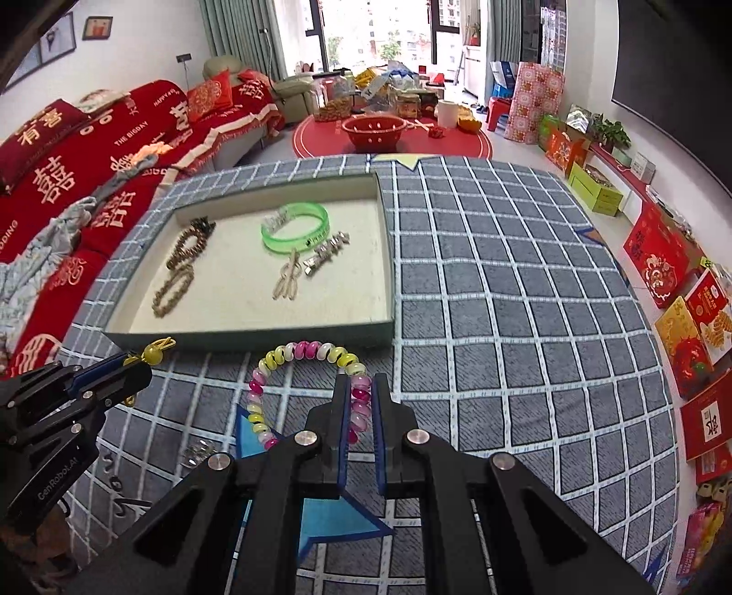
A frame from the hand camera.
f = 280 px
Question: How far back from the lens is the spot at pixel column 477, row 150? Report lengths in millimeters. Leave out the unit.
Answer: 673

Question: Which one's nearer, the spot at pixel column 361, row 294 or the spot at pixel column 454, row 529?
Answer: spot at pixel column 454, row 529

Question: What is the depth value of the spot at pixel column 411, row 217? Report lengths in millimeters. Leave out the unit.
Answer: 299

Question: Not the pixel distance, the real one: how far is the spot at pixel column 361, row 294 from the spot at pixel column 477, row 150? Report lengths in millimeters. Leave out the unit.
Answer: 723

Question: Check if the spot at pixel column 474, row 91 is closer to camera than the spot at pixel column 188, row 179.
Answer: No

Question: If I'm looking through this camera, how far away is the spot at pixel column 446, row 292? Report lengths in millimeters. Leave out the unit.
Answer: 233

